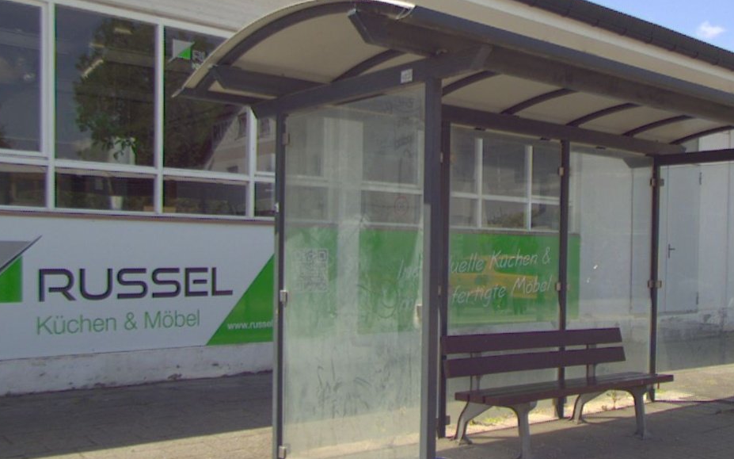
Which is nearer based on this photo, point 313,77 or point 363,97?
point 363,97

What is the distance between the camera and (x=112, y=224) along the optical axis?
300 inches

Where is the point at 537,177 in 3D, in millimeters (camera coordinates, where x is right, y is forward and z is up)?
(3839, 17512, 1125)

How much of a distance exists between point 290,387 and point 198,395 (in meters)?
0.89

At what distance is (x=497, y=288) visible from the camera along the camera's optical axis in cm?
1075

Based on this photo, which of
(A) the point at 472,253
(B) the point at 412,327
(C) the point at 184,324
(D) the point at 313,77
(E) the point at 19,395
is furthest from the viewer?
(A) the point at 472,253

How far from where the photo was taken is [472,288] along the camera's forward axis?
10.5 metres

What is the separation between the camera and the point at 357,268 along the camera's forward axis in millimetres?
9293

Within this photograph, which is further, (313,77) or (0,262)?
(0,262)

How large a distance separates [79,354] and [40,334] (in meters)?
0.39

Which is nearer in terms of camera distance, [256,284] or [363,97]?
[363,97]

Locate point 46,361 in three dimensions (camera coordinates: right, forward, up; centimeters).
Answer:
(-288, 721, -115)

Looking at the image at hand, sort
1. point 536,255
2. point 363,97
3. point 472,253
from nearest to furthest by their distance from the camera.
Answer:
1. point 363,97
2. point 472,253
3. point 536,255

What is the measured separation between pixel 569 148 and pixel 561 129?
169mm

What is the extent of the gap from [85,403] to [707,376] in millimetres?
6456

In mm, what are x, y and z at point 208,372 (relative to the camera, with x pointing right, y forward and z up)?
(-1632, 8184, -1421)

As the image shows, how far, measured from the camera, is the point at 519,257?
11026mm

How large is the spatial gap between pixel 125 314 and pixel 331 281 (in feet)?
7.87

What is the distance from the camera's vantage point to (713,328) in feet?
43.6

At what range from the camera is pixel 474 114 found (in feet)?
18.8

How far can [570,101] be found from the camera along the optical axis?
6.15m

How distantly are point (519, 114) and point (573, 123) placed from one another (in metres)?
0.69

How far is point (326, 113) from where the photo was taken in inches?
180
